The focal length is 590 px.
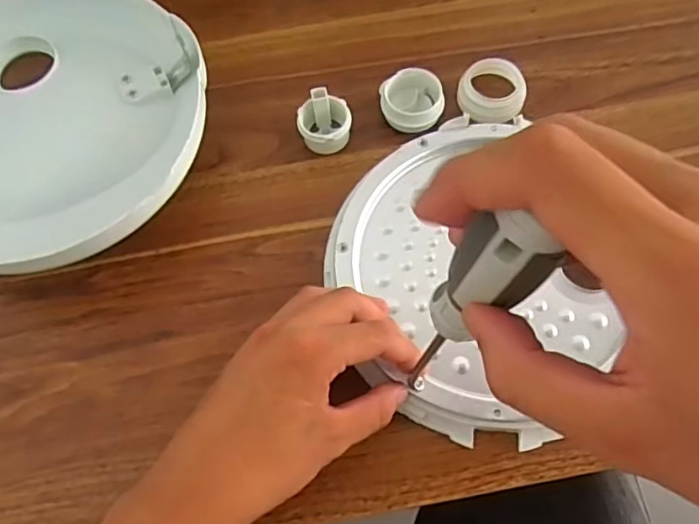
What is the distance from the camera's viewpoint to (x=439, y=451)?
31.7 cm

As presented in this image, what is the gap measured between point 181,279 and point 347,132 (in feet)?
0.473

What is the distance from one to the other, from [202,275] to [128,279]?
1.88 inches

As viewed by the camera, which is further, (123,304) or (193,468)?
(123,304)

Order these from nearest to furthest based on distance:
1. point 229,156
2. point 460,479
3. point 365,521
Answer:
point 460,479 < point 229,156 < point 365,521

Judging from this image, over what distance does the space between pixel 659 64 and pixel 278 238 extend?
30.0 cm

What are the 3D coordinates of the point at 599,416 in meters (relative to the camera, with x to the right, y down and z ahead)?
(0.063, 0.039, 0.148)

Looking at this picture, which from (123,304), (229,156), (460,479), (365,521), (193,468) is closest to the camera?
(193,468)

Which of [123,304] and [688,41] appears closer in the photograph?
[123,304]

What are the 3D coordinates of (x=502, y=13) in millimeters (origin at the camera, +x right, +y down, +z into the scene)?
(116, -189, 444)

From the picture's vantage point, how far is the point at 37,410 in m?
0.332

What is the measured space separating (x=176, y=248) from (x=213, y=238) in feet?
0.079

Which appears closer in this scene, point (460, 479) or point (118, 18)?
point (460, 479)

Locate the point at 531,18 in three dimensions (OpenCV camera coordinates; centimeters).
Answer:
(13.7, -18.3, 44.1)

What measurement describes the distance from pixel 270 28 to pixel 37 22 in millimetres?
158

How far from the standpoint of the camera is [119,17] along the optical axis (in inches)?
15.21

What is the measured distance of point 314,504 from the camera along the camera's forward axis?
1.012 feet

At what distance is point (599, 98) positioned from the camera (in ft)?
1.353

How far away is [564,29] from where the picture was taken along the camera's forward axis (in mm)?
438

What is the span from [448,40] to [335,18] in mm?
88

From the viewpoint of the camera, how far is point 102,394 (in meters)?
0.335

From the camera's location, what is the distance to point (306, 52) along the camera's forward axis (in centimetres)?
43.3

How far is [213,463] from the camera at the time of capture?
0.784 ft
